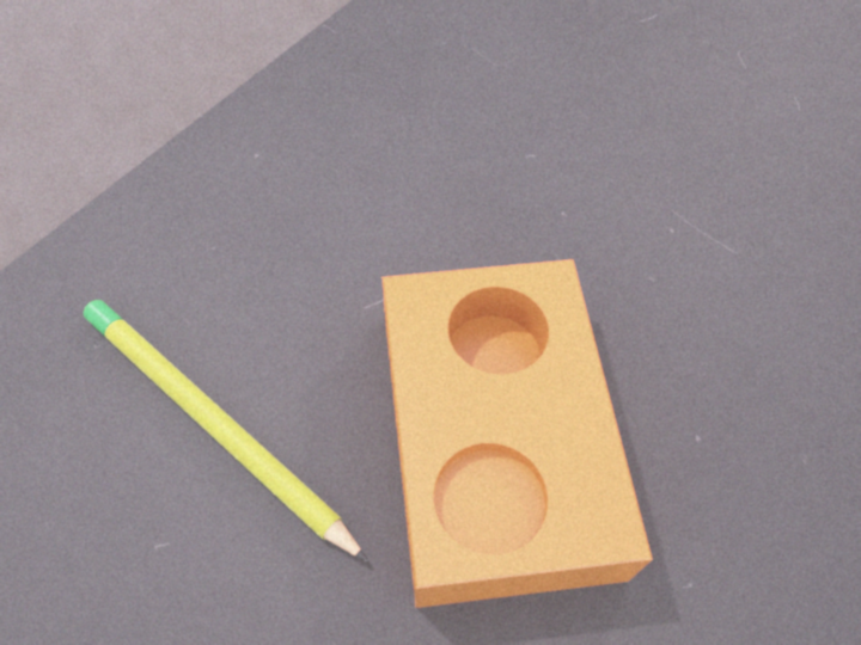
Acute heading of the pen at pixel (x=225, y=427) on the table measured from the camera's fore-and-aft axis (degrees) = 50
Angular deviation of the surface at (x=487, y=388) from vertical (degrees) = 90
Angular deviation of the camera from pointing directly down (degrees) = 31
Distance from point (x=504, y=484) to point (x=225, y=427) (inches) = 3.7
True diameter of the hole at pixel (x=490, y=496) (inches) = 1.3
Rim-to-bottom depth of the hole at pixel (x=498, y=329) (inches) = 0.8
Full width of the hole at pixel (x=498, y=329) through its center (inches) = 1.3
